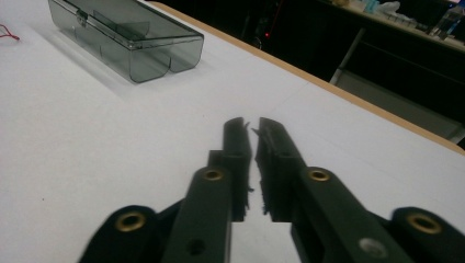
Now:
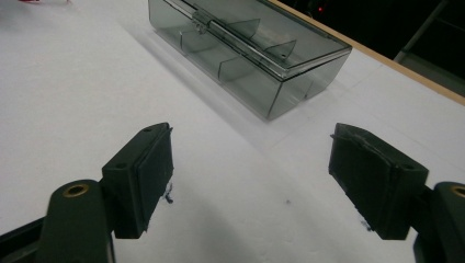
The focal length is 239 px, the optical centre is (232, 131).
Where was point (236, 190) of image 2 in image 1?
[180, 191]
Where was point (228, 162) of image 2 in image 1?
[173, 170]
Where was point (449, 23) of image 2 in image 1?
[370, 45]
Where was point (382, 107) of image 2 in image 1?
[305, 117]
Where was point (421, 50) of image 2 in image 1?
[354, 67]
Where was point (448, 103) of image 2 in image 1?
[358, 110]
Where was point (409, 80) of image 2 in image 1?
[329, 93]
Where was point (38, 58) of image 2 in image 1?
out of view
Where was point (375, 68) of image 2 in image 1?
[302, 85]
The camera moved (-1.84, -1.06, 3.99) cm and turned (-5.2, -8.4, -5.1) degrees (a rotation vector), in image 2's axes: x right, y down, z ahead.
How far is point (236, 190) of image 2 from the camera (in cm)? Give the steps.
Same point in image 1: (180, 191)
Lens distortion: small
Without the rotation = (180, 191) rotated by (5.2, 8.4, 5.1) degrees = (212, 164)
Parallax in y = 164 − 190 = -26 px
Pixels from centre = 164 − 131 = 33 px
Depth = (focal length × move down − pixels from centre × move ahead) ÷ parallax = (239 × (-1.06) − 33 × 3.99) ÷ (-26) = (-253.34 − 131.67) ÷ (-26) = -385.01 ÷ (-26) = 14.8 cm
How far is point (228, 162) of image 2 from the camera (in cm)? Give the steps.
Same point in image 1: (173, 170)
Lens distortion: small
Without the rotation = (173, 170) rotated by (5.2, 8.4, 5.1) degrees = (207, 144)
Parallax in x = 207 − 228 = -21 px
Pixels from centre = 207 − 232 = -25 px
Depth = (focal length × move right − pixels from centre × move ahead) ÷ parallax = (239 × (-1.84) − (-25) × 3.99) ÷ (-21) = (-439.76 − (-99.75)) ÷ (-21) = -340.01 ÷ (-21) = 16.2 cm
